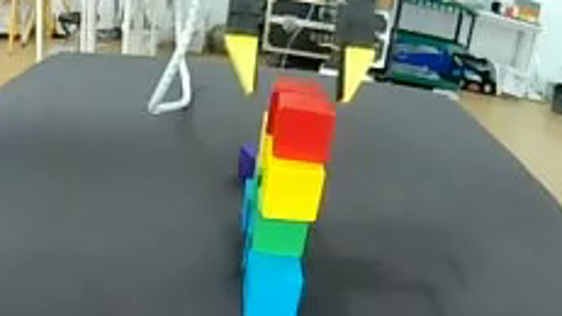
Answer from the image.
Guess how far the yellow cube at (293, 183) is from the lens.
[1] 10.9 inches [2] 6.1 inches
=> 1
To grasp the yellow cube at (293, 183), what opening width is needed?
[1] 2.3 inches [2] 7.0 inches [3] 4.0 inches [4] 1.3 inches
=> 4
